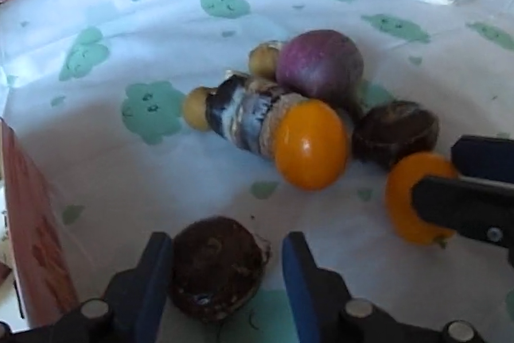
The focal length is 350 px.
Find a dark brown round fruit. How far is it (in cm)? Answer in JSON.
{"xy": [217, 267], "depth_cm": 11.6}
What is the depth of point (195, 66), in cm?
25.3
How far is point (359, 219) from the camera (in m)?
0.15
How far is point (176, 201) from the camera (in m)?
0.17
